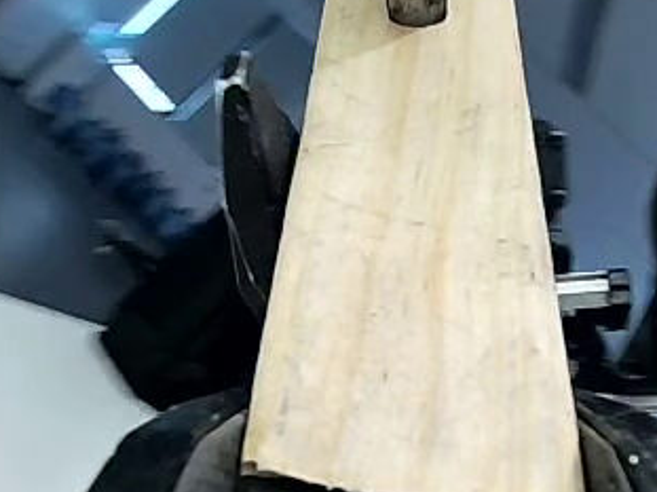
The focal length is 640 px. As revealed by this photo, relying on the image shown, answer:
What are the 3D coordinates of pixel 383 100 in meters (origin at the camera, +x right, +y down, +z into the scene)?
(0.010, -0.025, 0.119)

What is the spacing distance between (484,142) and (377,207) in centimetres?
2.3

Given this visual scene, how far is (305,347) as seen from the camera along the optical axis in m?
0.09

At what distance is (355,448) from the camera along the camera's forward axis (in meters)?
0.07

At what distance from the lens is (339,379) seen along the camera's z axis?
0.08 m

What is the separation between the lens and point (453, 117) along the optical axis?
115mm

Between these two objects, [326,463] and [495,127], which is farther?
[495,127]

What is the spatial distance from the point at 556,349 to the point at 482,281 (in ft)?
0.05

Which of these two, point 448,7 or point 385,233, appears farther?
point 448,7

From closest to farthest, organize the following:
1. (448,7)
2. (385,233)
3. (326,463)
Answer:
(326,463) < (385,233) < (448,7)

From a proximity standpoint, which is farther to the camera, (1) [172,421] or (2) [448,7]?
(2) [448,7]

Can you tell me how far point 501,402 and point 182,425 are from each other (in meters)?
0.04

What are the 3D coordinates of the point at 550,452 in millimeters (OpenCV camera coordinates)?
(26, 24, 71)

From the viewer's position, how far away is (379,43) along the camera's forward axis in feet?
0.42

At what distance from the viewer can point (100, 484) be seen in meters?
0.07

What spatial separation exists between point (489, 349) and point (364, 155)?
4.3 cm

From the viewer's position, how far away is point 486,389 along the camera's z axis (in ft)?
0.26

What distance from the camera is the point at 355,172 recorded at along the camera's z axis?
4.33 inches

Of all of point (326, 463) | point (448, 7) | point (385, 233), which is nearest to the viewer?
point (326, 463)

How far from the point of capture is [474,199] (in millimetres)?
103

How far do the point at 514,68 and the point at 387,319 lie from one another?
0.06 metres

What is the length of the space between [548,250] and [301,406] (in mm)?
44

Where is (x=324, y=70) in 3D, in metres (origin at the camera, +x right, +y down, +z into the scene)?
(0.000, -0.031, 0.126)
